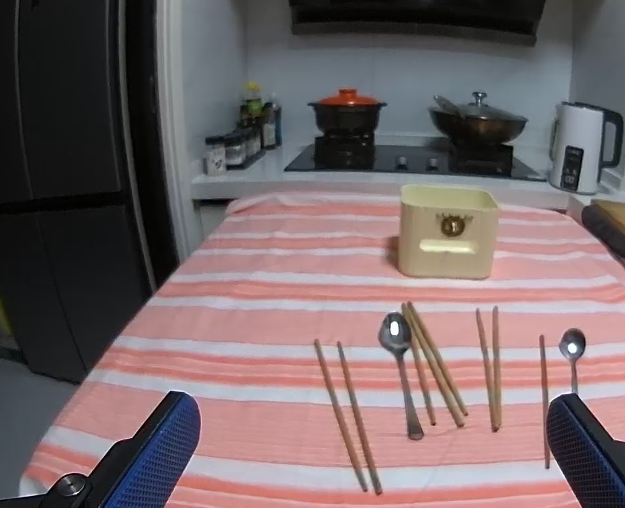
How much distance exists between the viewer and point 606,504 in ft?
0.197

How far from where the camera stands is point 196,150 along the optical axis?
1.160 m

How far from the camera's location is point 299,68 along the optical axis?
1.495 m

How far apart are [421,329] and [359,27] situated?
49.85 inches

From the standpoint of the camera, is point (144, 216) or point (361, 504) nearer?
point (361, 504)

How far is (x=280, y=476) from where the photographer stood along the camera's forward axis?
33.9cm

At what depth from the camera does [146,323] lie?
591mm

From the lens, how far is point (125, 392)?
449 mm

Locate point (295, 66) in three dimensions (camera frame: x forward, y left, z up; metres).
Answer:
(1.493, 0.083, 0.721)

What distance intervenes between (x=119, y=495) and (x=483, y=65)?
1651mm

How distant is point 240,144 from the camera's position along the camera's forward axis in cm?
122.0

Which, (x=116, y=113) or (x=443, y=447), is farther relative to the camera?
(x=116, y=113)

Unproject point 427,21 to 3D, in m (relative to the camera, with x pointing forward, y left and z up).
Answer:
(1.255, -0.374, 0.823)

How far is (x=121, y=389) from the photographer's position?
0.454 m

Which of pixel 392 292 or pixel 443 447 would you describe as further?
pixel 392 292

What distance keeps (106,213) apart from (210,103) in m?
0.455

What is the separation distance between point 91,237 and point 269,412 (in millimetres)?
1018
